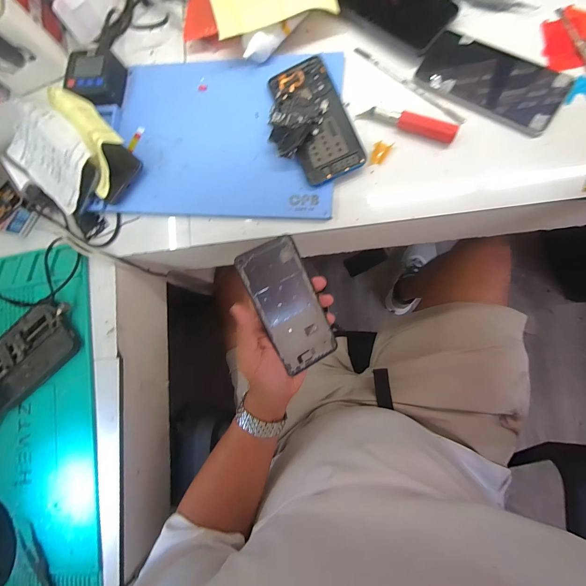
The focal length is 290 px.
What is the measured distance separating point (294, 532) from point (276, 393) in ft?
0.433

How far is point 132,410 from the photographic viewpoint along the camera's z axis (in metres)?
0.405

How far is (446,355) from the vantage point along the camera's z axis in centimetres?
50.1

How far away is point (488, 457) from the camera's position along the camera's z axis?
423mm

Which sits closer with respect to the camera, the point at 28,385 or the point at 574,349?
the point at 28,385

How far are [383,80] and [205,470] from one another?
0.555 metres

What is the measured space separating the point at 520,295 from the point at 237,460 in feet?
3.530

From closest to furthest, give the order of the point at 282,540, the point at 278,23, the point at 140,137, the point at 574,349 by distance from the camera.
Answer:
the point at 282,540
the point at 278,23
the point at 140,137
the point at 574,349

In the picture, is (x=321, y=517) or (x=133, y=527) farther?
(x=133, y=527)

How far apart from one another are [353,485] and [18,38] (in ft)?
2.328

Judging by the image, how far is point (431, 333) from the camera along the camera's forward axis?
51.6 centimetres

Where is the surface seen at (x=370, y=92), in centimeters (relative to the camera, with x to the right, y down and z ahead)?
(10.0, -25.7, 37.4)

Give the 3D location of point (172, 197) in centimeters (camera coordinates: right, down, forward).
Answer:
(-16.3, -13.0, 39.5)

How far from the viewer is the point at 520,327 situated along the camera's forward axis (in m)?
0.491

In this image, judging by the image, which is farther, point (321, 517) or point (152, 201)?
point (152, 201)

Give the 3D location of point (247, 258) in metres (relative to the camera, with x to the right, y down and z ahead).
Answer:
(-0.050, -0.038, 0.323)

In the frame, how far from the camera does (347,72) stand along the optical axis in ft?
1.237

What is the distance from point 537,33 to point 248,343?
493 millimetres

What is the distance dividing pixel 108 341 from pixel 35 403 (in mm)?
141

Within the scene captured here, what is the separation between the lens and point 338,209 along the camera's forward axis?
0.358 metres

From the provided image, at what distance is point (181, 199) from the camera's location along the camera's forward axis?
0.394 metres

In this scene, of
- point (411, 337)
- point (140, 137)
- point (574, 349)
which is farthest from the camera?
point (574, 349)

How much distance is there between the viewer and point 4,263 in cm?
42.8
